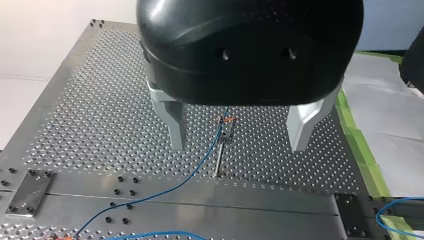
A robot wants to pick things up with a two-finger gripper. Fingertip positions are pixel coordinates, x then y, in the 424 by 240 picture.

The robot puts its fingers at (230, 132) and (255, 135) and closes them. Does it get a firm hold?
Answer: No

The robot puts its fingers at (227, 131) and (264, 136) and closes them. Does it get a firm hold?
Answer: No

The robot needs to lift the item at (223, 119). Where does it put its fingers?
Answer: [[211, 135], [239, 126]]

